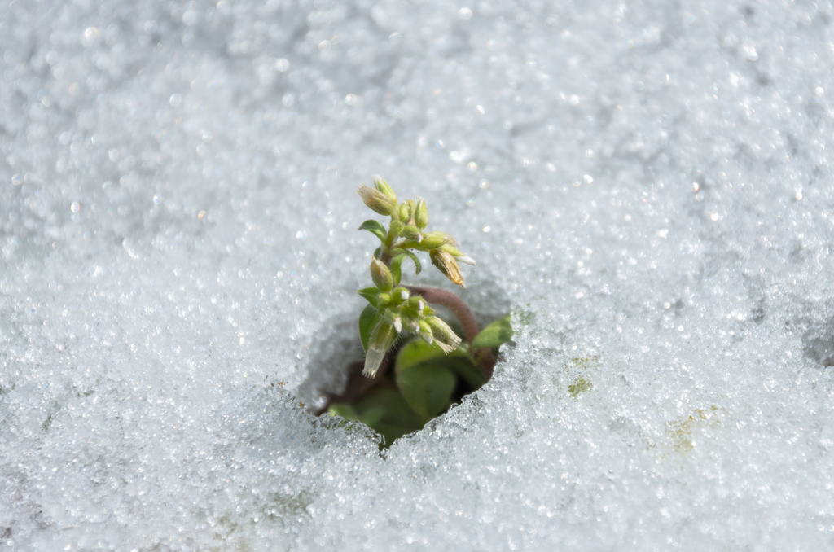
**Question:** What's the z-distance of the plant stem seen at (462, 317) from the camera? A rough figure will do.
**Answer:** Estimated at 0.13 m.

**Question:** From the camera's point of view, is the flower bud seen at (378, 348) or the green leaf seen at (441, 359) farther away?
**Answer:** Looks like the green leaf.

